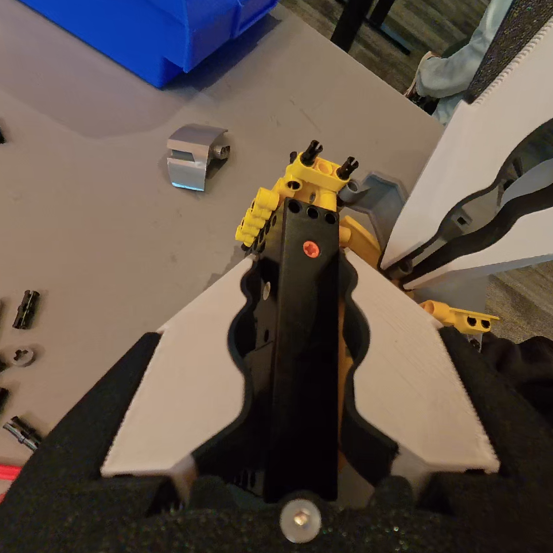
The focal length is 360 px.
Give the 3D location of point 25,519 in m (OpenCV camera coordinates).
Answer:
(-0.039, 0.038, 0.057)

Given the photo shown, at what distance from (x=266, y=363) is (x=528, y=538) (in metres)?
0.084

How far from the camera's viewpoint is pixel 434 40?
253.8 centimetres

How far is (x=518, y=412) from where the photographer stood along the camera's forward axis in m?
0.068

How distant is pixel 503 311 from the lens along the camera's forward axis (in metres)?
1.399

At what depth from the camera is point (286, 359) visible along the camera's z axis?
0.116 m

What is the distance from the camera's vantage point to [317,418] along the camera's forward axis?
0.111 metres

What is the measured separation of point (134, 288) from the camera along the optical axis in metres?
0.176

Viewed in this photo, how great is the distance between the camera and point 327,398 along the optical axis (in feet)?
0.377

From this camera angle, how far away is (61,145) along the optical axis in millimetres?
201

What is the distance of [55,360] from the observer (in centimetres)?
15.0

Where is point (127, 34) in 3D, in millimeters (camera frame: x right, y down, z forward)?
(-85, -139, 222)

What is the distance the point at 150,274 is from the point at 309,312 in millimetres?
94

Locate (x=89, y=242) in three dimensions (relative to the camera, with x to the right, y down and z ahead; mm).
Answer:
(-88, -15, 180)

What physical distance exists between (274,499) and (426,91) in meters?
1.499

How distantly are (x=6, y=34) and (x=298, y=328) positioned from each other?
247mm
